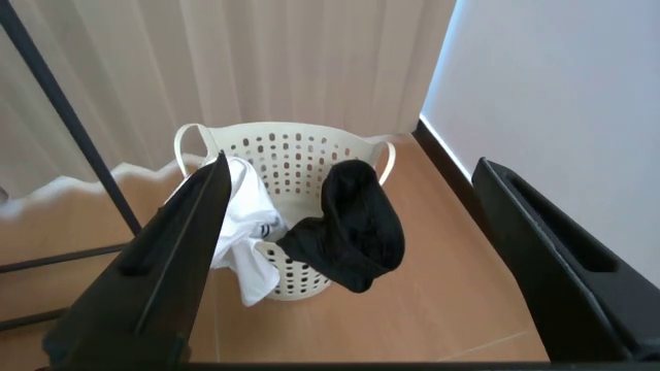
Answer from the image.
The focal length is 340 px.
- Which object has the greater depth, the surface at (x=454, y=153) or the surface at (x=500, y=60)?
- the surface at (x=454, y=153)
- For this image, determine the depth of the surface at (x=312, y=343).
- about 0.812 m
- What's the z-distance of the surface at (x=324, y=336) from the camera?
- about 0.825 m
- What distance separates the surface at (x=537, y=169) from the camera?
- about 0.856 m
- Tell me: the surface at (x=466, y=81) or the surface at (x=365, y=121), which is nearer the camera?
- the surface at (x=466, y=81)
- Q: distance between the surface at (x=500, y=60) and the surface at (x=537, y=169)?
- about 0.313 m
